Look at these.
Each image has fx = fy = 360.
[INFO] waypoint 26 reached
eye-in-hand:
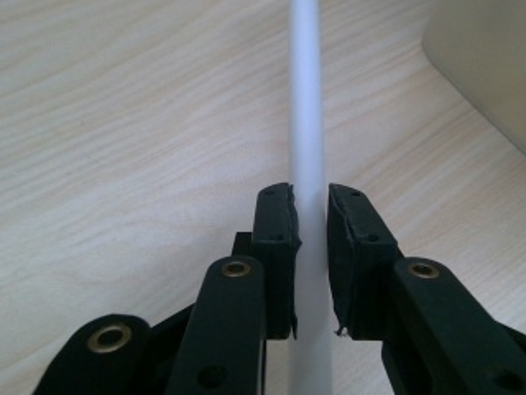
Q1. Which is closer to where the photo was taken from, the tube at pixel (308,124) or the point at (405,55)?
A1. tube at pixel (308,124)

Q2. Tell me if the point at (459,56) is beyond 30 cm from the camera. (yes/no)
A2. No.

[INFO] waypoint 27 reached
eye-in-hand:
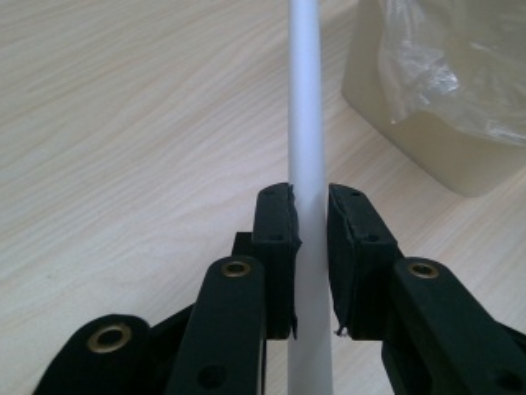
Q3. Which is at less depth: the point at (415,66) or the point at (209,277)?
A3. point at (209,277)

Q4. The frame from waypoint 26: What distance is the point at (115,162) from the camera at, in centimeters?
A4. 16.8

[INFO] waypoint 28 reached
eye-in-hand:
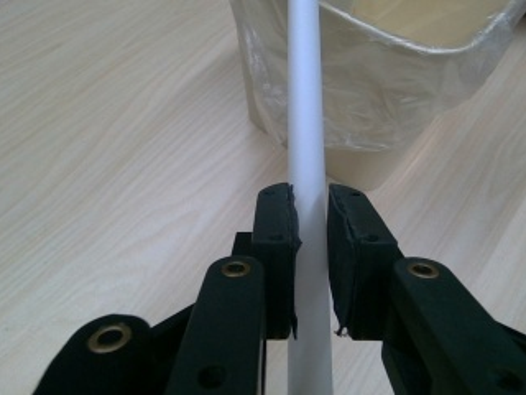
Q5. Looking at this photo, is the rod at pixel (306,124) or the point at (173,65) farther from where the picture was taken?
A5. point at (173,65)

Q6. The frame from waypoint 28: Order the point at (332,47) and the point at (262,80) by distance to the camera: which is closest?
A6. point at (332,47)

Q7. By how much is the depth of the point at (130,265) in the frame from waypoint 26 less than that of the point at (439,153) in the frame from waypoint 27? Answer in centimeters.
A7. 7.7

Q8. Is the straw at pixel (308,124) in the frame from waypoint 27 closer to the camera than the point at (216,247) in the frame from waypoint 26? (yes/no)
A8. Yes.

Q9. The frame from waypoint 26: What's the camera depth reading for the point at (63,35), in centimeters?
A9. 20.0

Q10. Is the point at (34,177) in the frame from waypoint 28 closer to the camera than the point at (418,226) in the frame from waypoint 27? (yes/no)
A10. No.

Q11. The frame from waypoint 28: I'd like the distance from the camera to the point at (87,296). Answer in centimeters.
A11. 25.4

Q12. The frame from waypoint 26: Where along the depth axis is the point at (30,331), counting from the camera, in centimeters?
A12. 13.8

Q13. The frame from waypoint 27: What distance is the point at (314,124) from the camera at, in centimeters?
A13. 12.5

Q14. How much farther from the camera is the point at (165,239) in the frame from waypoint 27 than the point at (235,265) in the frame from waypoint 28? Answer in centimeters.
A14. 15.1

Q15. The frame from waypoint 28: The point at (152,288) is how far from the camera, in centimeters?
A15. 25.6

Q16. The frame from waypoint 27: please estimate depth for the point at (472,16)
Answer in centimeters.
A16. 14.8

